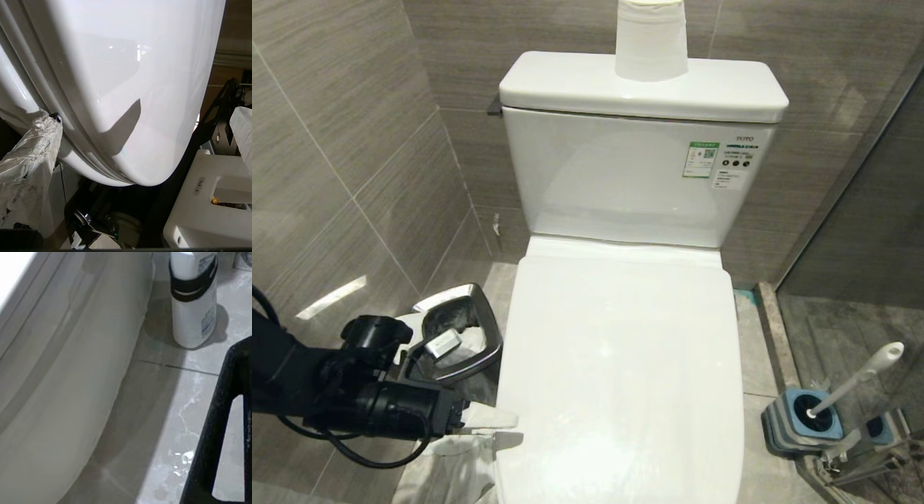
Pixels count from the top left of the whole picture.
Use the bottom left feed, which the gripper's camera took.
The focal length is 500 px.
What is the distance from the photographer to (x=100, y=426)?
30.87 inches

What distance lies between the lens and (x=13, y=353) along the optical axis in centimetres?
40.3

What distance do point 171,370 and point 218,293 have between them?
181 mm

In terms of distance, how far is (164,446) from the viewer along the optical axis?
0.765 meters

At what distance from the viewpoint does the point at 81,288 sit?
484mm

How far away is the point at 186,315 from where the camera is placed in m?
0.765

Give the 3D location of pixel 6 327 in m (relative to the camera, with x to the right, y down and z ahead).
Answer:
(-0.086, -0.038, 0.388)

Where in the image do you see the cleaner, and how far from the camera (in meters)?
(193, 280), 0.696 meters

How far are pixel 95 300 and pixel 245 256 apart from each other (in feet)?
1.256

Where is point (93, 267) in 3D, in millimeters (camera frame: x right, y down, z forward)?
(-30, -106, 491)

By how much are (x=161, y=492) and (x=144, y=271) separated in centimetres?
37.7

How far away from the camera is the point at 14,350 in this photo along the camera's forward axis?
15.83 inches

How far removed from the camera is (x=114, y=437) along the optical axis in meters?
0.781

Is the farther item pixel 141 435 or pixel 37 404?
pixel 141 435

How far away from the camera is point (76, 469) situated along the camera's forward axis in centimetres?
74.0

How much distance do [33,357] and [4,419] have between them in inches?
2.25
